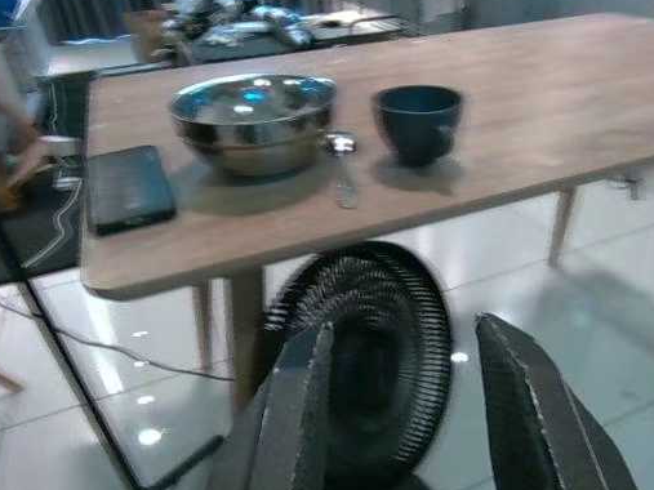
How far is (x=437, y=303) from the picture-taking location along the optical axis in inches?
25.61

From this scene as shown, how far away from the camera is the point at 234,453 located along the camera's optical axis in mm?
74

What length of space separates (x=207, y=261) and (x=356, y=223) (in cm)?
11.7

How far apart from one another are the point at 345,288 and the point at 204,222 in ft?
0.666

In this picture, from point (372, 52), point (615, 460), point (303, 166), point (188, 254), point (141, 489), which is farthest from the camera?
point (372, 52)

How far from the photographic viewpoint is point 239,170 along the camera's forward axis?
48.0cm

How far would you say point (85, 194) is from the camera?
1.577 feet

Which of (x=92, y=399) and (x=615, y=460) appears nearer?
(x=615, y=460)

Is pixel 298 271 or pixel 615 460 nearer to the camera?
pixel 615 460

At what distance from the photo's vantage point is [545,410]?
7.4 centimetres

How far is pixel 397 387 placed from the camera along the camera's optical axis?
60.8cm

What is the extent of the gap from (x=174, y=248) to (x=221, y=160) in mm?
108

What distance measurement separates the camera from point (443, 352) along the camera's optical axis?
0.656 meters

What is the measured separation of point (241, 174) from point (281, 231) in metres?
0.101

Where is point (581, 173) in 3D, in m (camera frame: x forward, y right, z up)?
(0.461, 0.228, 0.065)

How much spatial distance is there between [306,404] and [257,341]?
45.6 centimetres

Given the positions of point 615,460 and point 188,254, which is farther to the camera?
point 188,254

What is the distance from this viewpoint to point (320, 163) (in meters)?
0.515

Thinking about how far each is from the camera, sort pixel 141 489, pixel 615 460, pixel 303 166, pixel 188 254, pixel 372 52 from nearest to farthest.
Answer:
pixel 615 460 → pixel 188 254 → pixel 303 166 → pixel 141 489 → pixel 372 52

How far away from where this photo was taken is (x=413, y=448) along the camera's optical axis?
61.6 centimetres

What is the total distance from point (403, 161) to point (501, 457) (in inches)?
17.30

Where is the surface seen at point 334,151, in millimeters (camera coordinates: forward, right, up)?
(527, 8, 93)

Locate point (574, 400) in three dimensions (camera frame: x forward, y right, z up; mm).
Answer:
(79, 39, -24)
